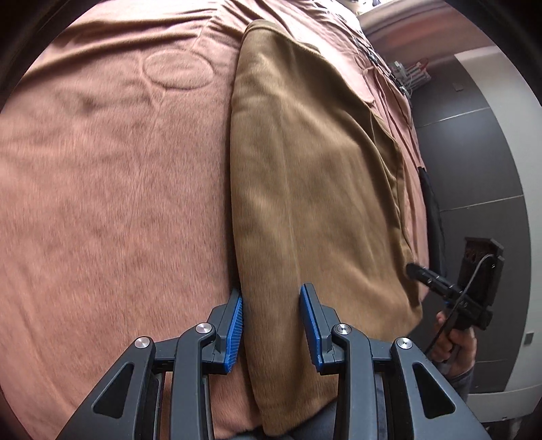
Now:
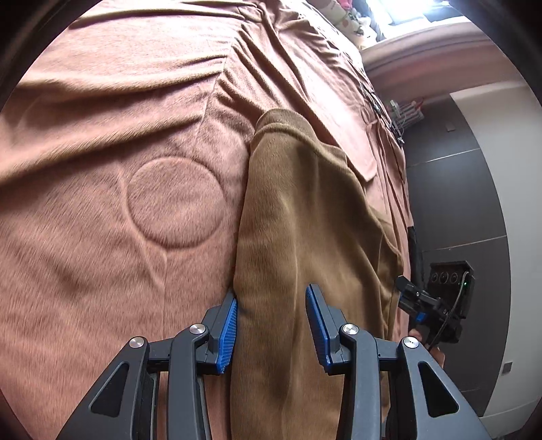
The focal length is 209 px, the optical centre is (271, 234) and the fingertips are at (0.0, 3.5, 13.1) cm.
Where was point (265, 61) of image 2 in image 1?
[250, 12]
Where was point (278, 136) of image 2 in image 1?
[258, 31]
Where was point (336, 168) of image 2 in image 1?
[310, 53]
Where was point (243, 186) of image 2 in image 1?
[230, 68]
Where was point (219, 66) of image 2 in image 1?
[210, 14]
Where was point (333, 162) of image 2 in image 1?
[306, 49]
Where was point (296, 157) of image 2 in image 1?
[273, 43]
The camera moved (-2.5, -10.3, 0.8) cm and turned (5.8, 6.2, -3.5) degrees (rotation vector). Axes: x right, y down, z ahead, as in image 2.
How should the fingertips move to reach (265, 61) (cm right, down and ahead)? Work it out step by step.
Match in image 1: (250, 12)
Lens distortion: too large to triangulate
Depth by eye ≈ 19.3 cm
Right of the camera ≈ -0.8 cm
Down from the camera ≈ -21.4 cm
Offset = (right, down, depth) − fingertips = (-0.8, -21.4, 19.3) − (0.0, 3.5, 13.1) = (-0.8, -24.9, 6.2) cm
Between the fingers? no
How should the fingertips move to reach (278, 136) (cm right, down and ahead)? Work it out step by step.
Match in image 1: (258, 31)
Lens distortion: too large to triangulate
Depth by eye ≈ 12.1 cm
Right of the camera ≈ 0.4 cm
Down from the camera ≈ -6.2 cm
Offset = (right, down, depth) − fingertips = (0.4, -6.2, 12.1) − (0.0, 3.5, 13.1) = (0.4, -9.7, -1.0) cm
Between the fingers? no
